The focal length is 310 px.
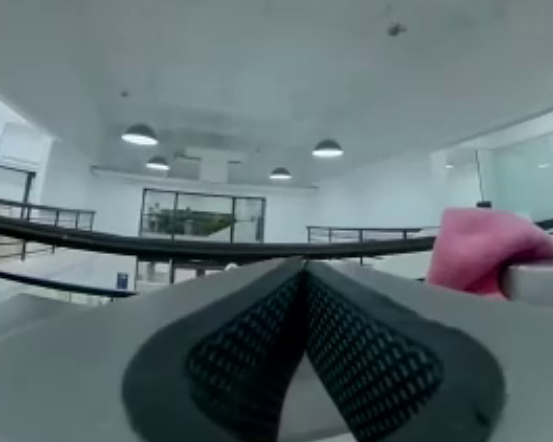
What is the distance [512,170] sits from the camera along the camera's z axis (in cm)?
480.5

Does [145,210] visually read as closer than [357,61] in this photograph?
No

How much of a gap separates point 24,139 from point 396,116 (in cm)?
652.9

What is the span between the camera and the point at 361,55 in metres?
3.979

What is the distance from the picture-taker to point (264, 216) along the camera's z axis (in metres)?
7.134

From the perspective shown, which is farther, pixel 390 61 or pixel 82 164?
pixel 82 164

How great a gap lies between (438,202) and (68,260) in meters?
6.739

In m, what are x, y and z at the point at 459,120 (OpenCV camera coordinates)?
(2.439, -1.199, 3.647)

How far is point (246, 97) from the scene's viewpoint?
18.264 feet

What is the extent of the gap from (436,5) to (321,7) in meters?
1.402

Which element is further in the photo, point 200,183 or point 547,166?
point 200,183

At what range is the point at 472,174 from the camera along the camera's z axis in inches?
207.13

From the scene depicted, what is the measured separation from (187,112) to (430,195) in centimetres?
492.2

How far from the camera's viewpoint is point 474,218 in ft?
0.642

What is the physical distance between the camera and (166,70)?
15.239 feet

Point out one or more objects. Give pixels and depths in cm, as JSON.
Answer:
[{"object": "pink cloth", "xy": [489, 246], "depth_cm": 18.1}]

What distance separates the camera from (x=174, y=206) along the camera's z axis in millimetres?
6885

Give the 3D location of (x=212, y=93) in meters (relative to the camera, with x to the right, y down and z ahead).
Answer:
(-1.212, -2.245, 5.410)
